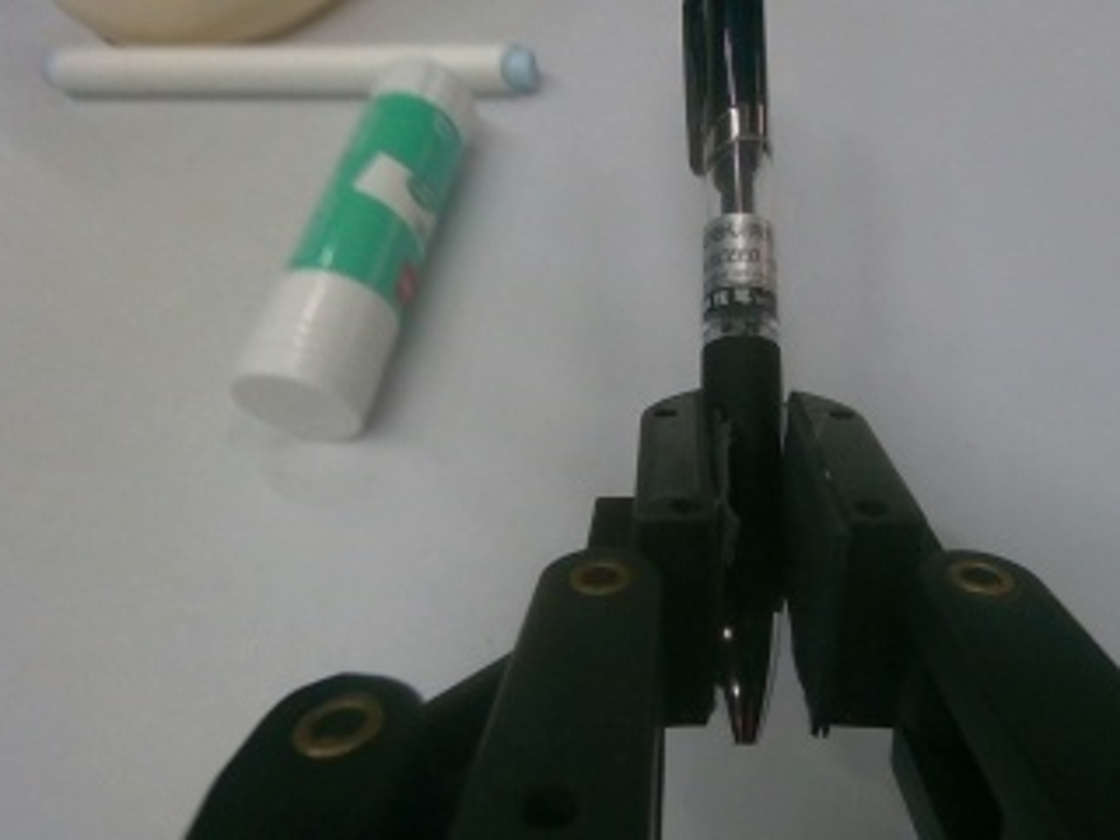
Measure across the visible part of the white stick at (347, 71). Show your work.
True size ≈ 14.5 cm
Endpoints: (47, 71), (537, 71)
Size in the image = 537 − 47 = 490 px
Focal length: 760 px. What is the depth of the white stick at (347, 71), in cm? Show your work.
Distance = focal length × true size / size in the image = 760 × 14.5 / 490 = 22.5 cm
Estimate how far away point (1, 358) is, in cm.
17.8
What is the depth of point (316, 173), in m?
0.20
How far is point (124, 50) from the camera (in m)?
0.22
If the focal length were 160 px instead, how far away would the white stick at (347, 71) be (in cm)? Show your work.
Distance = focal length × true size / size in the image = 160 × 14.5 / 490 = 4.7 cm
